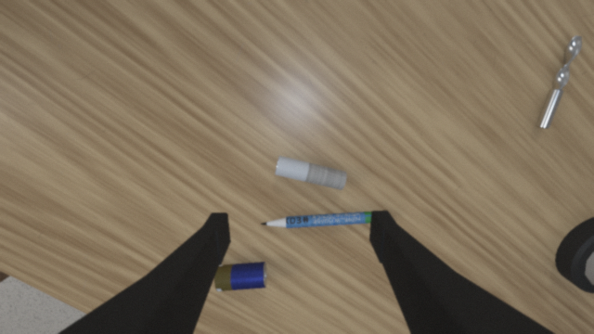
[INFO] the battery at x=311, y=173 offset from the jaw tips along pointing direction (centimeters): 11.6
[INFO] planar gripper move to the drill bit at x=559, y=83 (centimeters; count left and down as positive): (-22.5, -6.3)
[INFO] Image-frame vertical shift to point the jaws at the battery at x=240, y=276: down
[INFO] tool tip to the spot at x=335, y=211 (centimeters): 15.3
